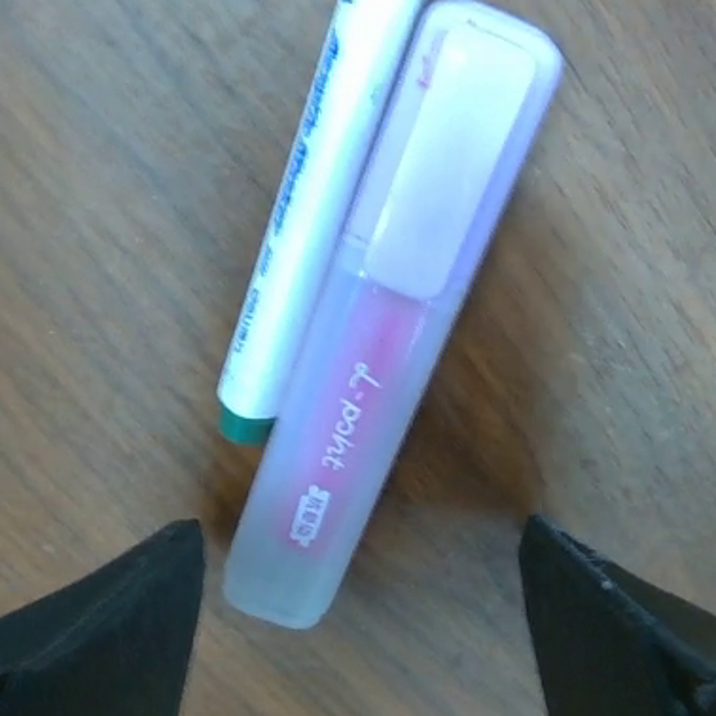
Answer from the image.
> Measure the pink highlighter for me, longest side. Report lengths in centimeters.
11.5
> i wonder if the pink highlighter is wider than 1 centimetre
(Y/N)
Y
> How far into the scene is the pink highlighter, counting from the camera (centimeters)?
11.2
